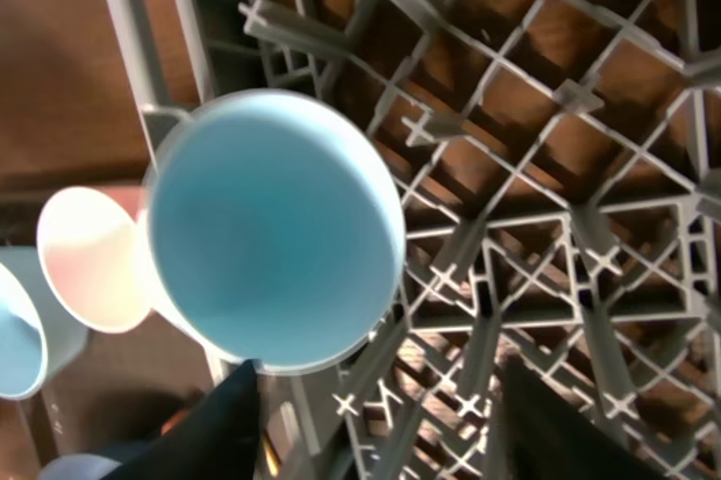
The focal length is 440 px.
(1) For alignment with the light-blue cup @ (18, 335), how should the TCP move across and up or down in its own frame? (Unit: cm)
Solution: 31.4 centimetres left; 16.3 centimetres down
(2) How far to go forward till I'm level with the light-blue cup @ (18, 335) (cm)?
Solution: Roughly 22.8 centimetres
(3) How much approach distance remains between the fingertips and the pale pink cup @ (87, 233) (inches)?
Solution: Roughly 5.9 inches
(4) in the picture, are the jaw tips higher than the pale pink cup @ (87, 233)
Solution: No
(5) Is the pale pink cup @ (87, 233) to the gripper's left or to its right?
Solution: Left
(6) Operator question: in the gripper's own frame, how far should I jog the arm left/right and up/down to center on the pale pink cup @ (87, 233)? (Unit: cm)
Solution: 16.6 centimetres left; 3.0 centimetres down
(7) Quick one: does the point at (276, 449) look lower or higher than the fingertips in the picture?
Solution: Lower
